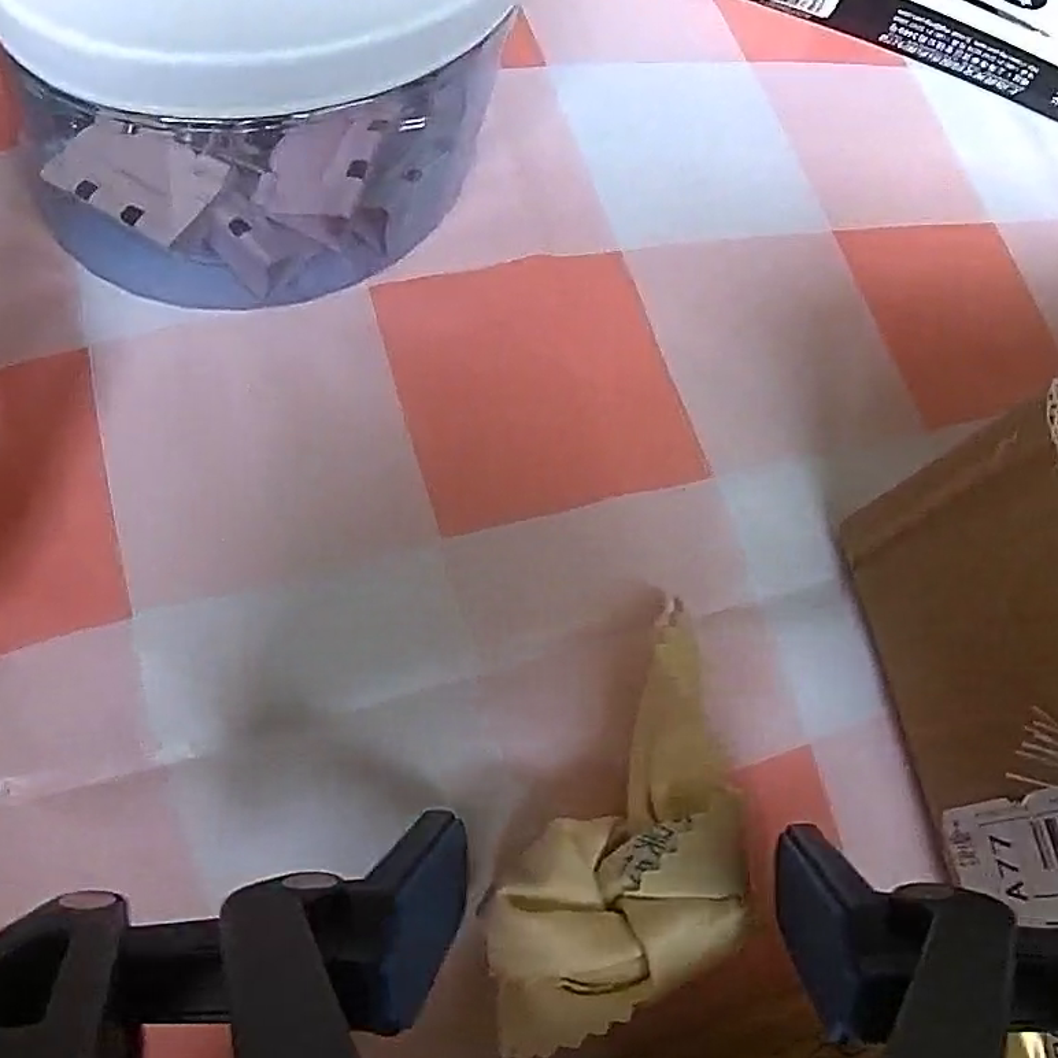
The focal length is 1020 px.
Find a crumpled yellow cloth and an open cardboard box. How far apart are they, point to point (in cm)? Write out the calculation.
Crumpled yellow cloth: pixel (624, 905), depth ≈ 15.0 cm
Open cardboard box: pixel (988, 598), depth ≈ 16.1 cm
Gap in the image plane ≈ 7.6 cm
Depth gap = 16.1 - 15.0 = 1.1 cm
Total distance = sqrt(gap in the image plane^2 + depth gap^2) = sqrt(7.6^2 + 1.1^2) = 7.7 cm
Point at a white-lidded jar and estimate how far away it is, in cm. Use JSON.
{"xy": [259, 8], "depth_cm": 12.2}
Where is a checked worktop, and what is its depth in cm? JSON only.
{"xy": [521, 409], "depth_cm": 19.4}
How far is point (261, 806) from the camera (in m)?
0.160
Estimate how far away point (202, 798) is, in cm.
15.7
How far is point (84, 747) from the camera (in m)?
0.152
